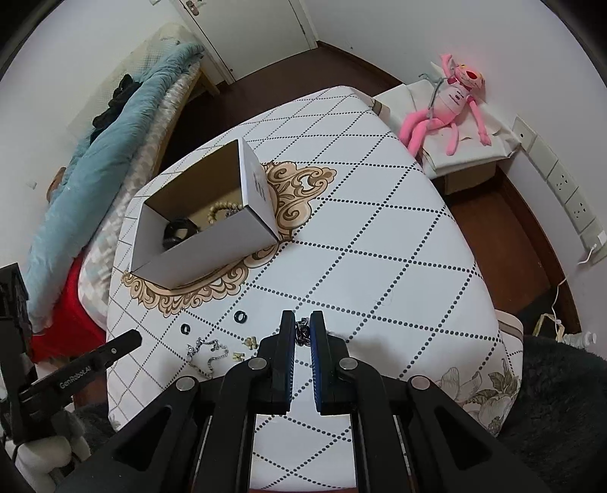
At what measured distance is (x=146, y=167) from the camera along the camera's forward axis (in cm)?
57.9

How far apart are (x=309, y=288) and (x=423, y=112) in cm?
68.3

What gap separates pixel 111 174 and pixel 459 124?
1034 mm

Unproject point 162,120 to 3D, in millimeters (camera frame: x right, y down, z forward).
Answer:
(-581, -578, 727)

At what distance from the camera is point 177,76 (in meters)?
0.937

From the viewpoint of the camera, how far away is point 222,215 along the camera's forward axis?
0.982 ft

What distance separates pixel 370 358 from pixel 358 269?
0.082 metres

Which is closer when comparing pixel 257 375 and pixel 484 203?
pixel 257 375

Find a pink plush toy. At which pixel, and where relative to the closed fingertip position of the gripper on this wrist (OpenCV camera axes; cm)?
(452,99), offset (44.1, -50.3, 33.1)

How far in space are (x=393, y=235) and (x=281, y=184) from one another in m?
0.154

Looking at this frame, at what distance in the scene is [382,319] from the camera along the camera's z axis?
0.617ft

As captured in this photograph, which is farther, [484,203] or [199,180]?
[484,203]

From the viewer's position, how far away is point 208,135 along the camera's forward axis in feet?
4.331

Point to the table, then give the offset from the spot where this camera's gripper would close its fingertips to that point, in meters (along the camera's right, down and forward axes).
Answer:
(379, 235), offset (0.075, -0.058, 0.088)

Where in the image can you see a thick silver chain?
(302, 334)

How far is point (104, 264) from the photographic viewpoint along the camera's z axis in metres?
0.400

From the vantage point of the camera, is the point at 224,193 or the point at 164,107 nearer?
the point at 224,193

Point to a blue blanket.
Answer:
(110, 152)

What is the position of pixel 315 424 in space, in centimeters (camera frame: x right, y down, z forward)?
(1.3, 14.7, 16.9)

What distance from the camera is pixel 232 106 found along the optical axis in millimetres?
1404

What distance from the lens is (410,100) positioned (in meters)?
0.590
